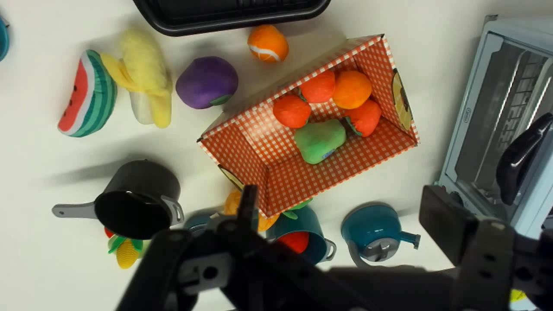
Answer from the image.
Q1. What's the overall length of the watermelon plush seen at [89, 109]?
A. 2 inches
B. 3 inches
C. 4 inches
D. 7 inches
A1. C.

Q2. Q: distance between the banana plushy seen at [137, 71] and the watermelon plush seen at [89, 109]?
A. 2 inches
B. 16 inches
C. 7 inches
D. 4 inches
A2. D.

